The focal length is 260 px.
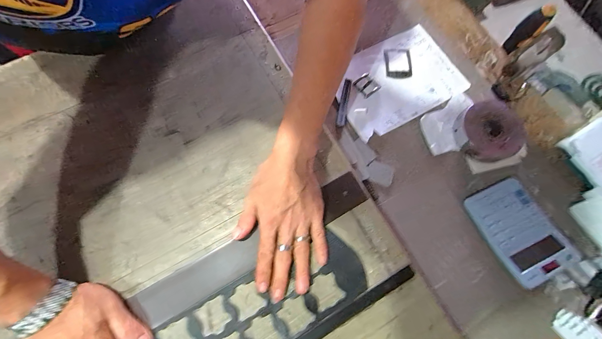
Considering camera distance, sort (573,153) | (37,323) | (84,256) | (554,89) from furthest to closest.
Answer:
(554,89)
(573,153)
(84,256)
(37,323)

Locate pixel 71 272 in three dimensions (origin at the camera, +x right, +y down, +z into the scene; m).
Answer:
(-0.292, 0.132, 0.330)

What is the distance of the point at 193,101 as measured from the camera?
40.0 centimetres

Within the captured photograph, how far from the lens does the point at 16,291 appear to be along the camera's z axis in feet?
0.835

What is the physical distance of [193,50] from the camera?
427mm

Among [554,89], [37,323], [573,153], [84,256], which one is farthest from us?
[554,89]

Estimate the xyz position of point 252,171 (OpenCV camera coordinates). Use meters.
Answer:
(-0.069, 0.003, 0.369)

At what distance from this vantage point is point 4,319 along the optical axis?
26.0cm

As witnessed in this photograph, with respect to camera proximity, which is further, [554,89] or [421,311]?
[554,89]

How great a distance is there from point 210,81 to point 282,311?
35.1 centimetres

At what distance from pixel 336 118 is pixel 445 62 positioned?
21.5 centimetres

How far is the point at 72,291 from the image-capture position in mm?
295

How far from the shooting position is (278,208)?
12.44 inches

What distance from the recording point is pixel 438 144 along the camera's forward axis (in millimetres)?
410

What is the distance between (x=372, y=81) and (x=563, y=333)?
1.452ft

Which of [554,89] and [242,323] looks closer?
[242,323]

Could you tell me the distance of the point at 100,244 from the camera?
0.338 metres

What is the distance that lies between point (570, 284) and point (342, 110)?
0.416m

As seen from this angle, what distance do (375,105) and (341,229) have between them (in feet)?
0.684

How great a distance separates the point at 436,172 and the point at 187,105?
15.68 inches

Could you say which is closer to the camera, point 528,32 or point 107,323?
point 107,323

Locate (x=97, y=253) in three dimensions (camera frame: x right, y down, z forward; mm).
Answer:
(-263, 109, 335)

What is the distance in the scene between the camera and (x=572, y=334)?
34.5cm
